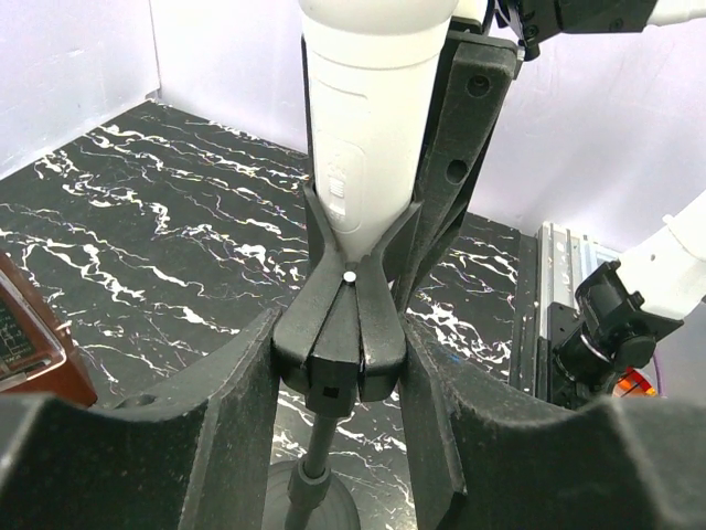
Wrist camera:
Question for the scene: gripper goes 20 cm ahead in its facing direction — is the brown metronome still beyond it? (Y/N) N
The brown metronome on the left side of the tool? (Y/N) Y
